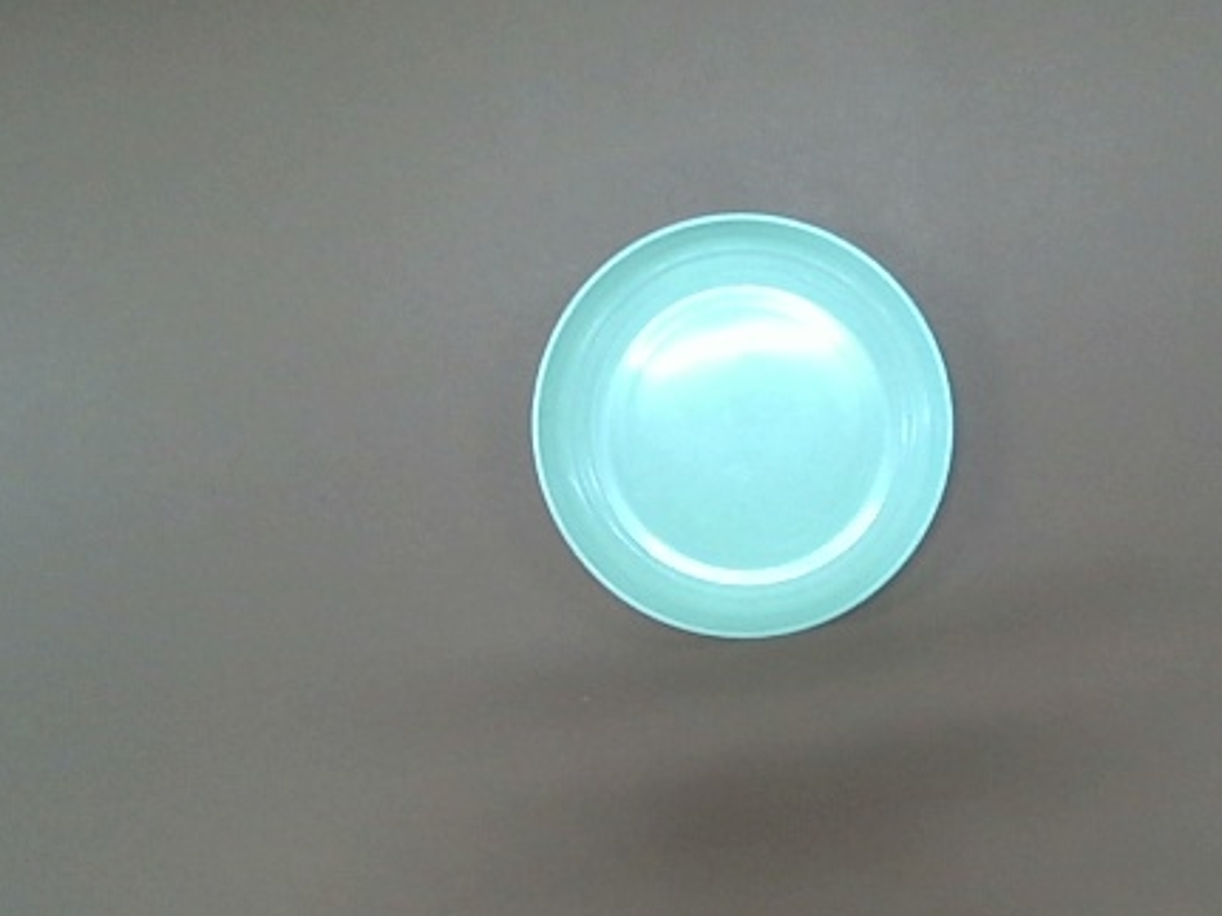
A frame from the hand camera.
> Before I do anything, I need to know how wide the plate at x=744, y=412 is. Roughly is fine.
approx. 20 cm
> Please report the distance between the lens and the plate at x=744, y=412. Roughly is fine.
approx. 53 cm
